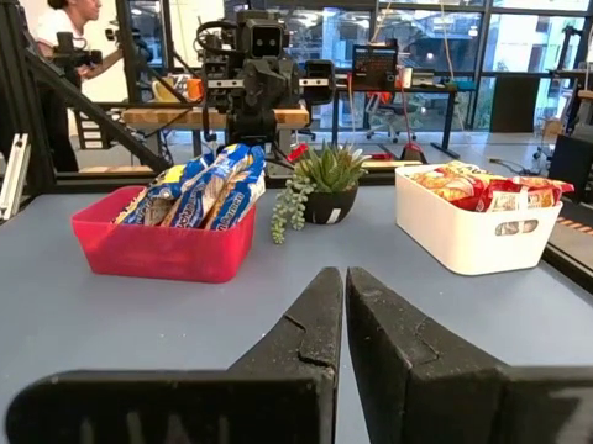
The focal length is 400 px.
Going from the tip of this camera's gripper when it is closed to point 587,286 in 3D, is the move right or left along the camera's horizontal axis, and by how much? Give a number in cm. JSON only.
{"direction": "right", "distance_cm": 31.2}

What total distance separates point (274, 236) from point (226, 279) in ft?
0.352

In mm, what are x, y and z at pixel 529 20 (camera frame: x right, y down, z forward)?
(2284, -1982, 3814)

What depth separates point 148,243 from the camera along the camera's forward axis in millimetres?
445

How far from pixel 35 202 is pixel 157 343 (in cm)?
45.2

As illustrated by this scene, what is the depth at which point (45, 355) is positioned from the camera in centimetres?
34.6

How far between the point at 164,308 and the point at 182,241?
0.073 meters

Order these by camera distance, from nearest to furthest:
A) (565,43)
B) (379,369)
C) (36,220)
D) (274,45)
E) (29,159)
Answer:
(379,369), (274,45), (36,220), (29,159), (565,43)

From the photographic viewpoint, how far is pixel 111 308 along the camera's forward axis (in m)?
0.408

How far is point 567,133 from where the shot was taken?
9.978 ft

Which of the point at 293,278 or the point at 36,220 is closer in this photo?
the point at 293,278

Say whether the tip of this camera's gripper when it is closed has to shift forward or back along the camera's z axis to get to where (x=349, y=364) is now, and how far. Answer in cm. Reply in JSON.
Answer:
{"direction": "forward", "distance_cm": 19.8}

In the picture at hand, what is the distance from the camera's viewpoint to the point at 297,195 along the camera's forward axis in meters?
0.567

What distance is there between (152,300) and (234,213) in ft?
0.403

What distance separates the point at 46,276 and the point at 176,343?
0.211 meters

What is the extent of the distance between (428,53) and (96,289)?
399.2cm

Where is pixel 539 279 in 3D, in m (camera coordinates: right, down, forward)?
(0.282, 0.067, 0.456)

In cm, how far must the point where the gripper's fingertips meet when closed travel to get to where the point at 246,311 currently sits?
30.7

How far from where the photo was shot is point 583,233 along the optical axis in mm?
2191

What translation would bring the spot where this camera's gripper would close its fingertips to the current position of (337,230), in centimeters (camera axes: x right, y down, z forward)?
(4.4, -0.6, 46.5)

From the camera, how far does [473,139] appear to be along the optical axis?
388.4 cm

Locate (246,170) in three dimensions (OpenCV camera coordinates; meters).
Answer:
(-0.057, -0.059, 0.465)

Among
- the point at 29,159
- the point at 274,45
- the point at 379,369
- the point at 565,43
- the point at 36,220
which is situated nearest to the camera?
the point at 379,369

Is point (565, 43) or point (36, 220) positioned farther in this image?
point (565, 43)

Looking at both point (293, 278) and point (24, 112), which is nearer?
point (293, 278)

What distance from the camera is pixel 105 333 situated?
374 mm

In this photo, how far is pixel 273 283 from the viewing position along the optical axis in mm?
447
